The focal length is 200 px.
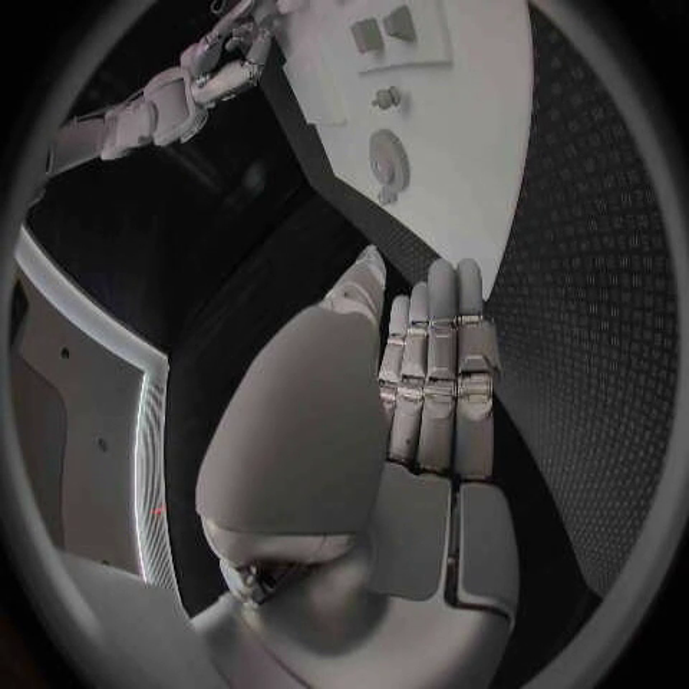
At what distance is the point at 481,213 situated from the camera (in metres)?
0.116

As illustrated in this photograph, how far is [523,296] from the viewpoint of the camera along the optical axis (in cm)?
11.9

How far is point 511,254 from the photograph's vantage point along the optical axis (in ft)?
0.364

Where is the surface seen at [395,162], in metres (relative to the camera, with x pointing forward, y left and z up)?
(0.155, -0.045, 0.141)

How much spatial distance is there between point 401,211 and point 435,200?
75mm

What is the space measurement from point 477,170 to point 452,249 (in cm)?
8.1

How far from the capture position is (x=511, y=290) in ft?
0.425

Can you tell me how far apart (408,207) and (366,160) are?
8.1 cm

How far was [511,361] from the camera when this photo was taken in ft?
0.555

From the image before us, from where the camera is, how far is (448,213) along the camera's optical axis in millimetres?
150

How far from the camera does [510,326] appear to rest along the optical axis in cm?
15.1

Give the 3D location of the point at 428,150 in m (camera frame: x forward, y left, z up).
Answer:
(0.123, -0.066, 0.128)

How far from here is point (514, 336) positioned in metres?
0.151

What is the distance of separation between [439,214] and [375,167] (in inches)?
3.22

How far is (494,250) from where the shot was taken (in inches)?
4.92

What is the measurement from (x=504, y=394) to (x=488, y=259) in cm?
15.7

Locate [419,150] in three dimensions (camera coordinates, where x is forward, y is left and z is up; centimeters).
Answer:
(13.0, -6.1, 13.4)
